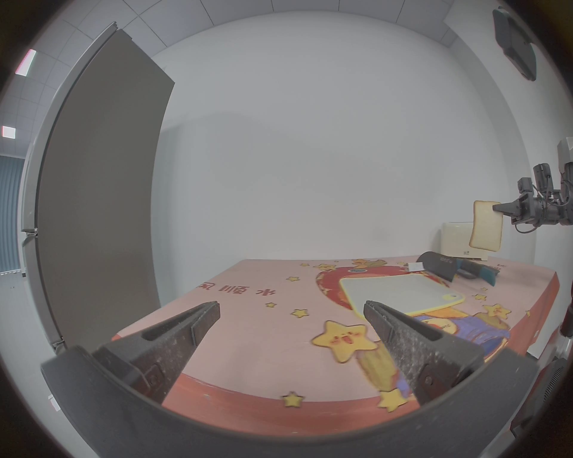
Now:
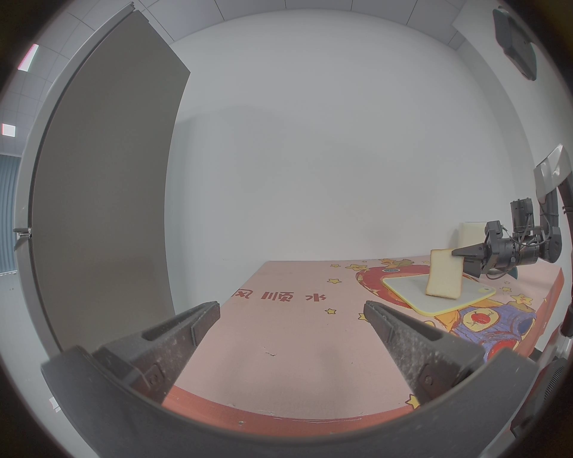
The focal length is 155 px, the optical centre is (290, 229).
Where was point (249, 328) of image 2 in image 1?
hidden
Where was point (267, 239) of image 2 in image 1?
[243, 238]
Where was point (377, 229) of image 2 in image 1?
[350, 229]
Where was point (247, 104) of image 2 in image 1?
[228, 111]
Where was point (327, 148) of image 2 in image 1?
[301, 151]
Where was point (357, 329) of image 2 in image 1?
[284, 322]
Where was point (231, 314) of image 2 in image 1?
[188, 300]
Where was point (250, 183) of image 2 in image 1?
[228, 187]
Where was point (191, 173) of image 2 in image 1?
[177, 177]
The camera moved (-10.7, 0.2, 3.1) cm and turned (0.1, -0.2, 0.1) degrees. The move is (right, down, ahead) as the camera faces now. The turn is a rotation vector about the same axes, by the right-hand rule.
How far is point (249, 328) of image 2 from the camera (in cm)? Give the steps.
Match in image 1: hidden, so can't triangulate
Depth: about 20.0 cm
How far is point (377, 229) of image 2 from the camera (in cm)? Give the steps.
Match in image 1: (350, 229)
Lens distortion: too large to triangulate
Depth: about 59.6 cm
